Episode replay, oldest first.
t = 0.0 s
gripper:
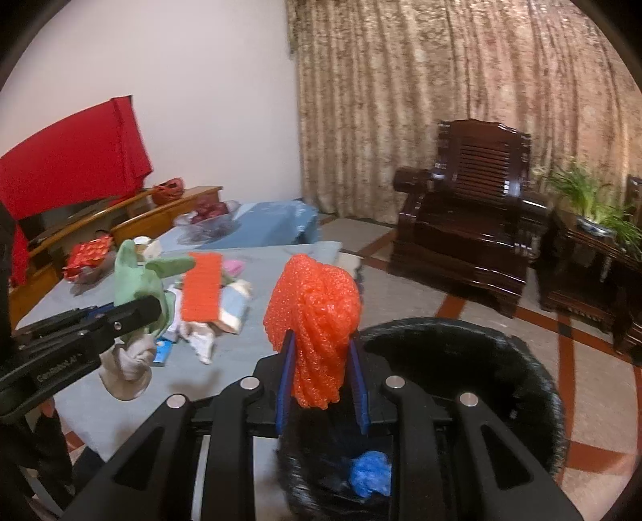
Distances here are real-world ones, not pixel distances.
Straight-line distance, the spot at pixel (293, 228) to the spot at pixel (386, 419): 40 inches.
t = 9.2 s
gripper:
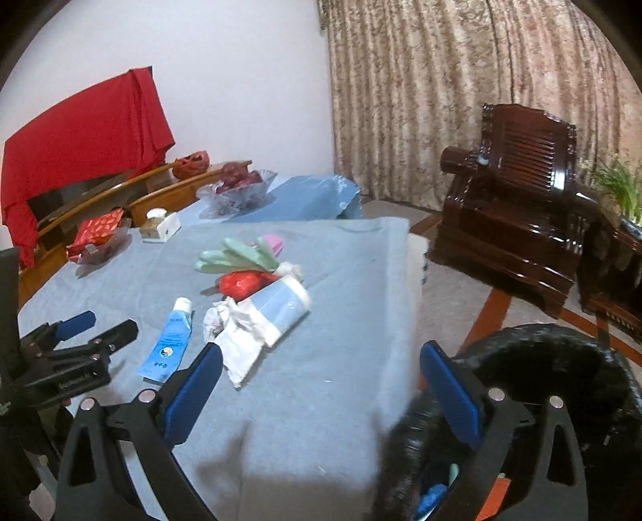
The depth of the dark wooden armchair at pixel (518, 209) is 40 inches.
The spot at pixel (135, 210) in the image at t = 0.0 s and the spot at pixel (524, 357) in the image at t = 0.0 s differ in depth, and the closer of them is the spot at pixel (524, 357) in the image at t = 0.0 s.
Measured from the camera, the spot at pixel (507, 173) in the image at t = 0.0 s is 46 inches away.
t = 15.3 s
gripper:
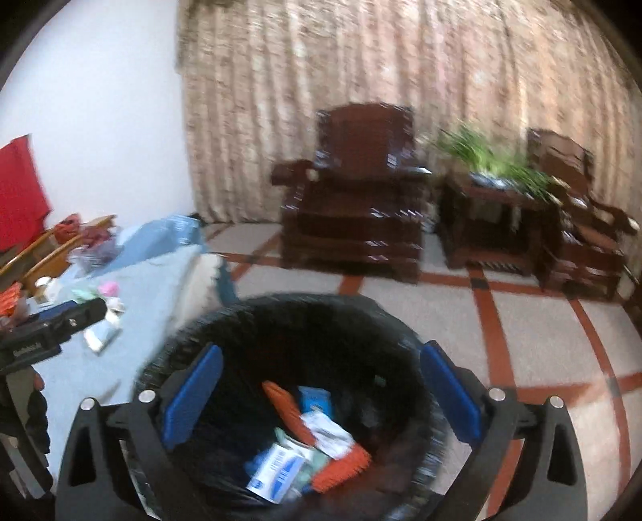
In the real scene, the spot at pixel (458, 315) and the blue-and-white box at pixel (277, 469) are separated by 39 inches, point to point.
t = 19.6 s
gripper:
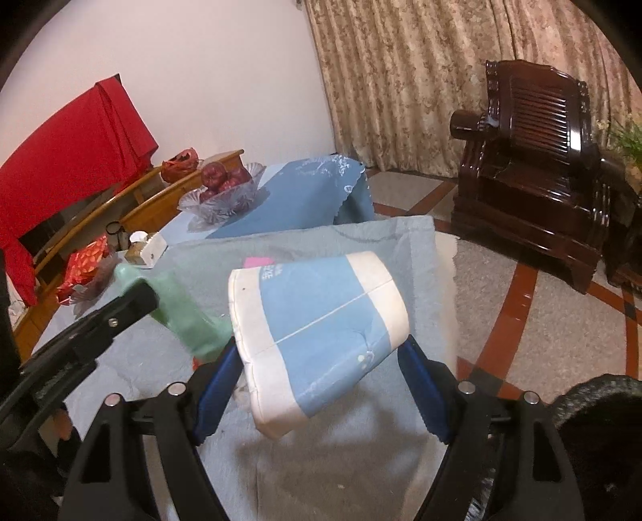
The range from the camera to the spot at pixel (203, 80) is 47 inches.
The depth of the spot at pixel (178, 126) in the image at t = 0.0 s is 56 inches.
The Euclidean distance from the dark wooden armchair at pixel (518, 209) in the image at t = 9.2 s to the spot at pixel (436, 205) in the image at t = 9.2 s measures 37 inches.
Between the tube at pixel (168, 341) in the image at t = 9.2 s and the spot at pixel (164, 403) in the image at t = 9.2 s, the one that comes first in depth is the spot at pixel (164, 403) in the image at t = 9.2 s.
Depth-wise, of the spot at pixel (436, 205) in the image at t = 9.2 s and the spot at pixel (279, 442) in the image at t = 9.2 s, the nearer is the spot at pixel (279, 442) in the image at t = 9.2 s.
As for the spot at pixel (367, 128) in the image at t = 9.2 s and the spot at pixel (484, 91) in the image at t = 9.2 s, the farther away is the spot at pixel (367, 128) in the image at t = 9.2 s.
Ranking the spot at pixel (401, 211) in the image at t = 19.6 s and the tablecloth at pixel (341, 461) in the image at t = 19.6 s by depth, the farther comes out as the spot at pixel (401, 211) in the image at t = 19.6 s.
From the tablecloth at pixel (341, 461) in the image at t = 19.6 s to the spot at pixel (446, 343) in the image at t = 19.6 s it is 5 inches.
